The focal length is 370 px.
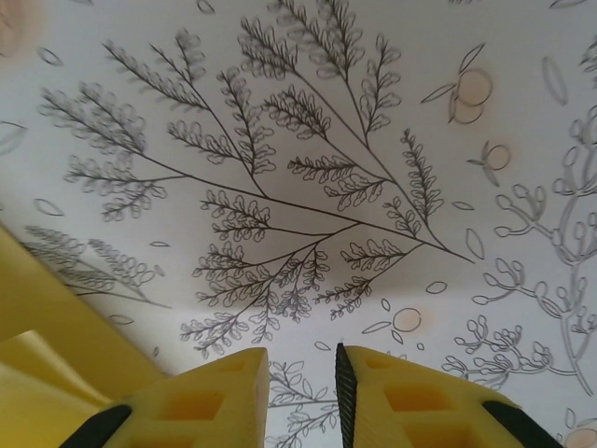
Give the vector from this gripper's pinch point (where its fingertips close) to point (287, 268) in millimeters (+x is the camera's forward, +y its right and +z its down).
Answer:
(12, -5, -23)

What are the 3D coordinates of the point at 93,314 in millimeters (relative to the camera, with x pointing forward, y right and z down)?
(104, -60, 26)

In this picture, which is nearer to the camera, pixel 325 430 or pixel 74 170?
pixel 74 170

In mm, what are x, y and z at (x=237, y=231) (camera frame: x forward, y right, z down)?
(101, -18, 2)

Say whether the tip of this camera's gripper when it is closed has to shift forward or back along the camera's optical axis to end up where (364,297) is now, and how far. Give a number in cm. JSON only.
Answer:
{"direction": "forward", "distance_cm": 1.7}

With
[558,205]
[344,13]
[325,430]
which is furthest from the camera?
[325,430]

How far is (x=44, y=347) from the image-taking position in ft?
0.284

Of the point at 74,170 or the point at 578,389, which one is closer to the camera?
the point at 74,170

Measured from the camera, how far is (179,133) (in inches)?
3.59

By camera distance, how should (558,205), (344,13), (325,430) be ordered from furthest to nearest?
(325,430)
(558,205)
(344,13)

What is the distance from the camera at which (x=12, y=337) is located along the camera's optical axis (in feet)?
0.273

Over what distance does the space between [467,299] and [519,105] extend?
0.191 ft

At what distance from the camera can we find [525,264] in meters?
0.111

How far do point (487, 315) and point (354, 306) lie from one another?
0.044 metres

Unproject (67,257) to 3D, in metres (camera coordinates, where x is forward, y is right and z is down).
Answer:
(0.099, -0.064, 0.009)

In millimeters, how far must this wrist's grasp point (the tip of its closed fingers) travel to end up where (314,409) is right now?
41

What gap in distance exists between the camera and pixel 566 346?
0.405 ft

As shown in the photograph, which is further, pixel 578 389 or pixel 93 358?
pixel 578 389

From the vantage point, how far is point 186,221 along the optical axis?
0.099m

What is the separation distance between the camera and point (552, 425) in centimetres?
13.5

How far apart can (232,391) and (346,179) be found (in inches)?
2.30

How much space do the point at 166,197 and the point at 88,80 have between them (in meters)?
0.033

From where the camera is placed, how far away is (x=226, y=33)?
0.085m

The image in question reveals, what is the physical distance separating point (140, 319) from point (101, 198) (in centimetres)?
3.7

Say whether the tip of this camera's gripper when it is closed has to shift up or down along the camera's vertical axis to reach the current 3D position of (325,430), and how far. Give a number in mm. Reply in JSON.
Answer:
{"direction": "down", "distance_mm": 37}

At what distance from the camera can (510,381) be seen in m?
0.127
